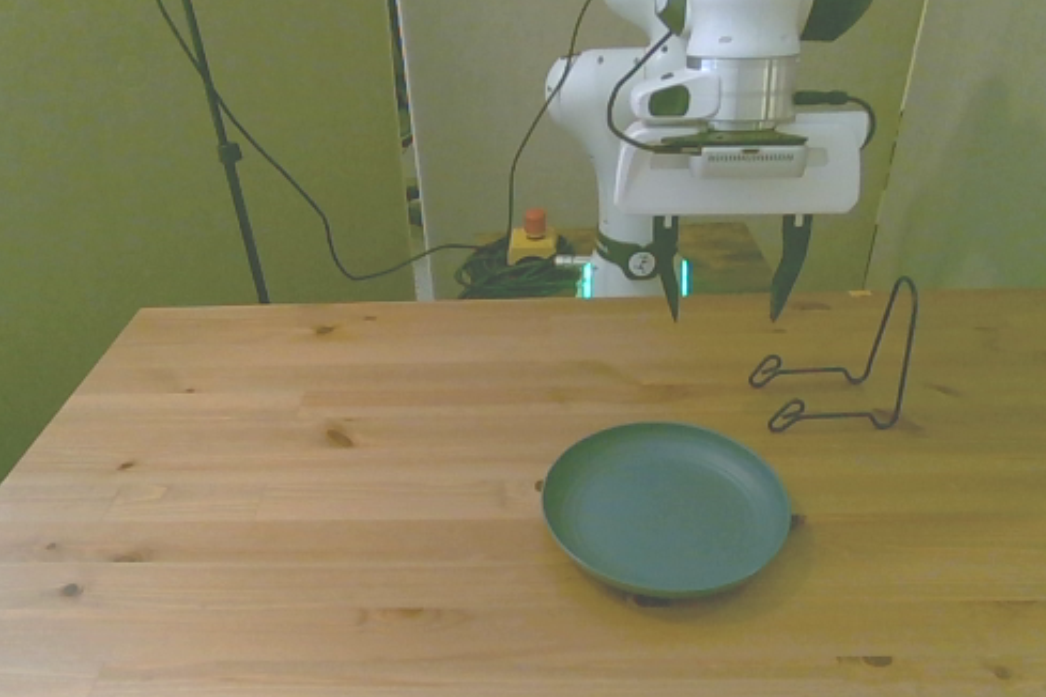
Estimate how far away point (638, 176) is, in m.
0.678
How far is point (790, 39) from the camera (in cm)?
61.4
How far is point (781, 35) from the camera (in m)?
0.608
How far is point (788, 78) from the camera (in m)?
0.622
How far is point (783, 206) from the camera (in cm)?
67.7
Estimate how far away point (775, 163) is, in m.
0.666
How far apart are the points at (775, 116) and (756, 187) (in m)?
0.062
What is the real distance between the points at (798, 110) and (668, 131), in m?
0.107
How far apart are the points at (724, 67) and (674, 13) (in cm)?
8.0
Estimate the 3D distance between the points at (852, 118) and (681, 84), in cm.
14.2
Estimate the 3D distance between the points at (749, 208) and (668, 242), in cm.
7.1
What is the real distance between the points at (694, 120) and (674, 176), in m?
0.051
